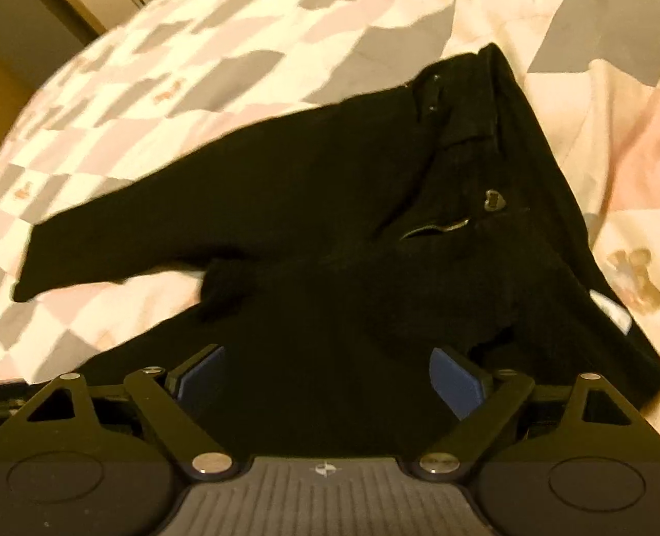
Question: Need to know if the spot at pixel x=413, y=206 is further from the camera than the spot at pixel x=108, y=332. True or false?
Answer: False

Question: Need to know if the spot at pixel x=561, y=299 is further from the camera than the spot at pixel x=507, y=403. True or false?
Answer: True

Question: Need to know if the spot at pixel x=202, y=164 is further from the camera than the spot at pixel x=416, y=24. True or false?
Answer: True

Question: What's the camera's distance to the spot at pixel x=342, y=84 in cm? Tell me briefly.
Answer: Approximately 40.4cm.

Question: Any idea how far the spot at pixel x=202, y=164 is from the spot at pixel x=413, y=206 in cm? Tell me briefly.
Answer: roughly 27.1cm

